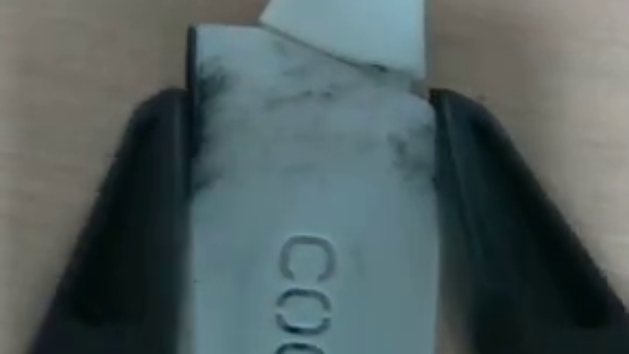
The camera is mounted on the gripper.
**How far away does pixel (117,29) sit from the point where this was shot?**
~14.1 cm

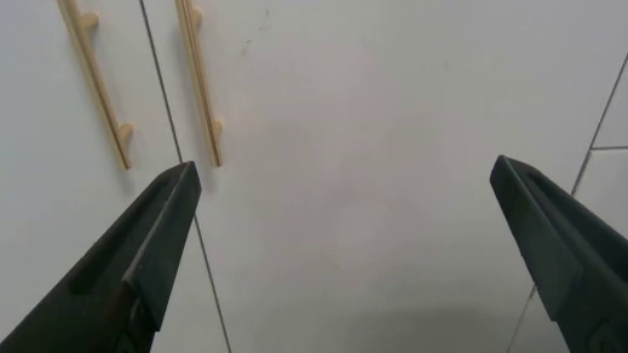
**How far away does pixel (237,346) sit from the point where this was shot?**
~52.9 cm

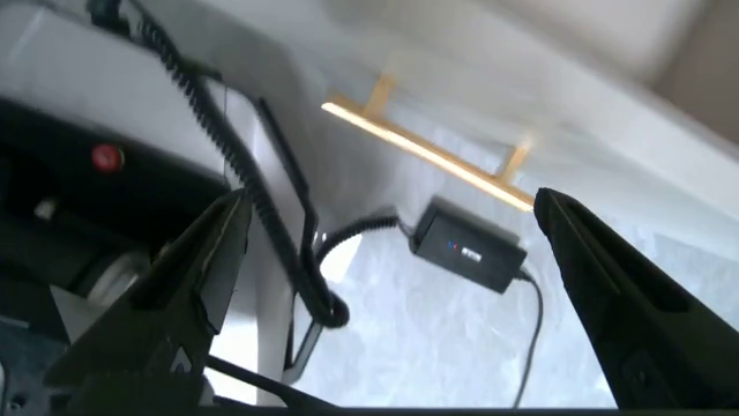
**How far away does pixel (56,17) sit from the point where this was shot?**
~39.0 cm

